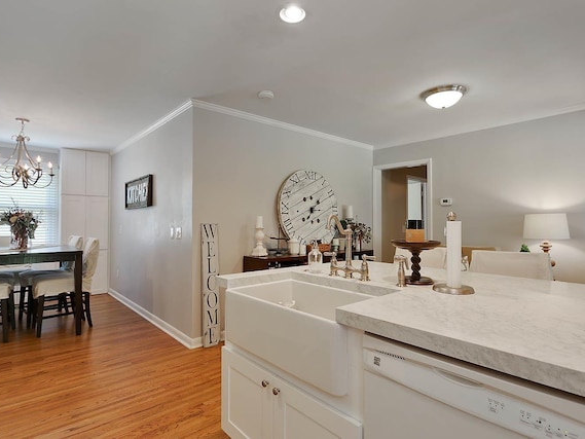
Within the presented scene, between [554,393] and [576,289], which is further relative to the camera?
[576,289]

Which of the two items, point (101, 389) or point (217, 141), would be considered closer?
point (101, 389)

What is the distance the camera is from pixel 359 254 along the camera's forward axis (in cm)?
443

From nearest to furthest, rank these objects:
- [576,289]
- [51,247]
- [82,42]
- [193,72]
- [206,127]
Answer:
1. [576,289]
2. [82,42]
3. [193,72]
4. [206,127]
5. [51,247]

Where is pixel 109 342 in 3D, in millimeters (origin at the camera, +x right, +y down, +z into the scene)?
(-1858, 1253, 3301)

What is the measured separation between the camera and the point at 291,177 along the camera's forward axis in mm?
3973

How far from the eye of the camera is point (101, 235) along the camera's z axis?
5.46 meters

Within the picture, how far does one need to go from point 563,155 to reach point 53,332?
5844 mm

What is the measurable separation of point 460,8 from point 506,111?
6.95 ft

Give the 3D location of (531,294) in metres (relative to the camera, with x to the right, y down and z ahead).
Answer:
(0.97, 0.31, 1.30)

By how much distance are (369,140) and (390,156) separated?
474 millimetres

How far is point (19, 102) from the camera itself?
327cm

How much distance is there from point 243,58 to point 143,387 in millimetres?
2551

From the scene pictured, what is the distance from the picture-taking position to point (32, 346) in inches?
126

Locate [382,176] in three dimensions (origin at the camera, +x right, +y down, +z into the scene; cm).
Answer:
(149, -71, 528)

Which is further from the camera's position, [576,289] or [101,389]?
[101,389]

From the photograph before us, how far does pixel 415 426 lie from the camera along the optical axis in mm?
891

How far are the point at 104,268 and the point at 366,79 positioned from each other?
5119 millimetres

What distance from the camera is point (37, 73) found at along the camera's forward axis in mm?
2636

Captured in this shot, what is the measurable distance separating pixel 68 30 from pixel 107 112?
163cm

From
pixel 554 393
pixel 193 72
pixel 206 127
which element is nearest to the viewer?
pixel 554 393

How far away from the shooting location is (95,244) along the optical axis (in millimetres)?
3824

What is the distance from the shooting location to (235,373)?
157 cm
